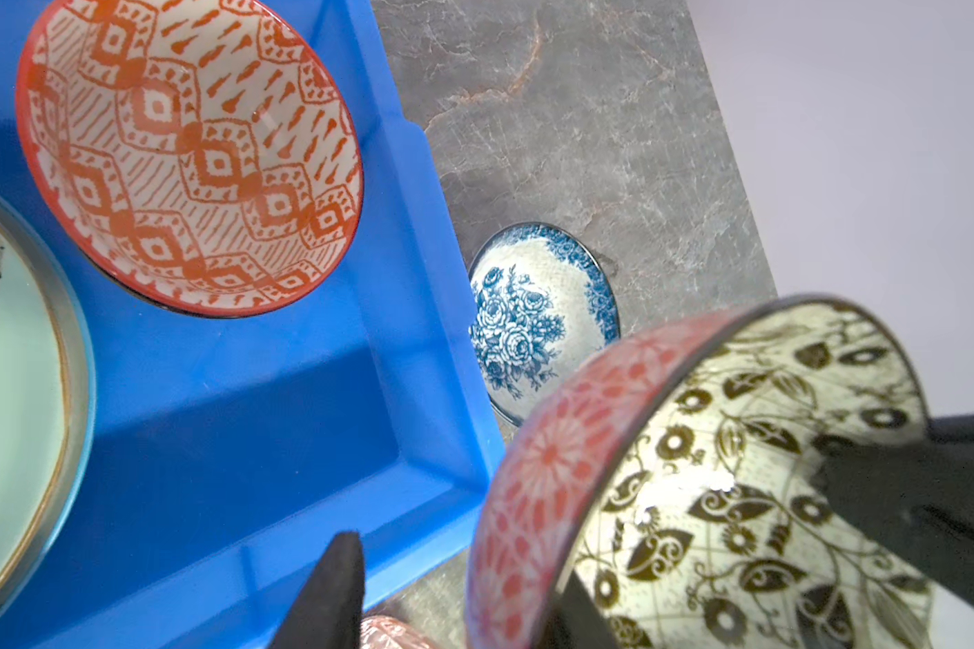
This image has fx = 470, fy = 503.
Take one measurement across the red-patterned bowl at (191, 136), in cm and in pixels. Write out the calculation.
True size ≈ 11.6 cm
Opposite edges: (75, 242), (303, 38)
Size in pixels = √((303 - 75)² + (242 - 38)²) = 306 px
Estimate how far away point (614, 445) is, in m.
0.07
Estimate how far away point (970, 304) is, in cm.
38.8
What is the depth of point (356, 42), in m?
0.20
